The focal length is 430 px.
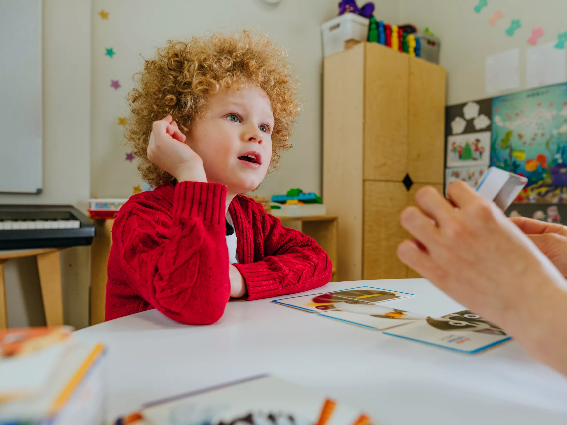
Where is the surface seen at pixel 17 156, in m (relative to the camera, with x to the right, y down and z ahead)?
(-1.13, -0.24, 1.83)

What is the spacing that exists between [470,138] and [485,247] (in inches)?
111

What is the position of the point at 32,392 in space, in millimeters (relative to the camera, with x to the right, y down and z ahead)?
(-128, 91, 220)

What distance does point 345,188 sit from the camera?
8.89ft

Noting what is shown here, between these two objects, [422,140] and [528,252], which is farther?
[422,140]

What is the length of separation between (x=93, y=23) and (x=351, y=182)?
162cm

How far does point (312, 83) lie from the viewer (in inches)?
112

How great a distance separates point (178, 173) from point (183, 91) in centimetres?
30

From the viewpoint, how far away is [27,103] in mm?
1843

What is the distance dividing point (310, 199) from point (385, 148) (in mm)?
652

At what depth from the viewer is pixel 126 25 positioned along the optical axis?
85.3 inches

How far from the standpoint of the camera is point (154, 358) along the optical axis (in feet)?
1.57

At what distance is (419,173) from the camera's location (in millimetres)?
2929

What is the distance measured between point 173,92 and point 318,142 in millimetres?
1905

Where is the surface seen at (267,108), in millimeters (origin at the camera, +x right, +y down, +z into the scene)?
(-39, -247, 1030)

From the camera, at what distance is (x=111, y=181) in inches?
84.7

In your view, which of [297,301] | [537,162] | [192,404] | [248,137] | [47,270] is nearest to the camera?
[192,404]

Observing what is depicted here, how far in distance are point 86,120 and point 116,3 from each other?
63 centimetres

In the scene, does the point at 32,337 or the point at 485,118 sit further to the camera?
the point at 485,118

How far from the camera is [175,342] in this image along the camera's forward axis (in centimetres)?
55

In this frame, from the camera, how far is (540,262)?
38 centimetres

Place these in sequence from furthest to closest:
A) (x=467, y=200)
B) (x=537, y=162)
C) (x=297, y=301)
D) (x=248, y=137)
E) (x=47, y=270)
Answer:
(x=537, y=162), (x=47, y=270), (x=248, y=137), (x=297, y=301), (x=467, y=200)

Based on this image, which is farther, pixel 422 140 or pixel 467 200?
pixel 422 140
